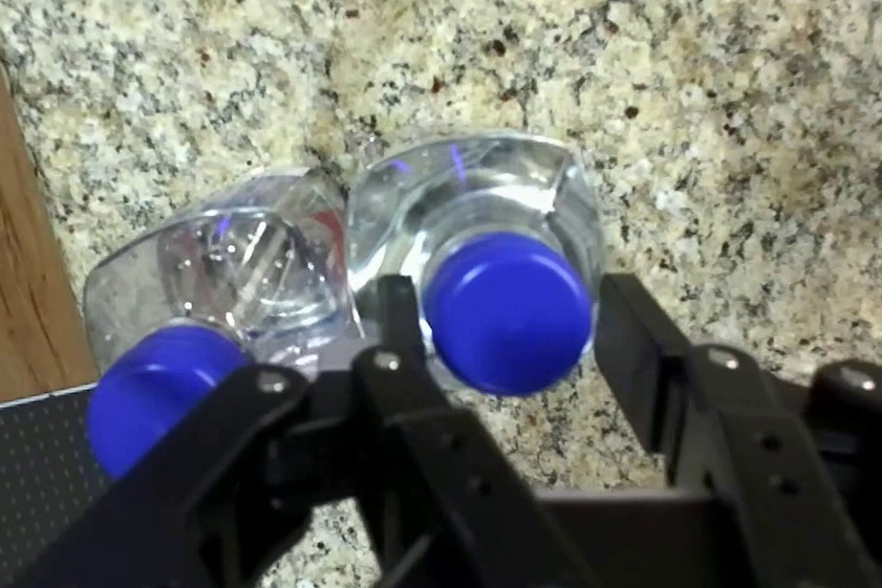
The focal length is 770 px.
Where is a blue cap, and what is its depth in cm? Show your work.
Pixel: (508, 308)
Endpoints: (453, 253), (562, 377)
Size in pixels = sqrt((562 - 453)^2 + (377 - 253)^2) = 165 px
Real size ≈ 3.1 cm
Depth = focal length * real size / size in pixels = 770 * 3.1 / 165 = 14.5 cm
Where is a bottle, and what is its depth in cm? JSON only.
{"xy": [521, 266], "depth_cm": 13.9}
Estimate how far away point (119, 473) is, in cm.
14.5
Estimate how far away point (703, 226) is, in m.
0.32
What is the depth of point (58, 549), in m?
0.09
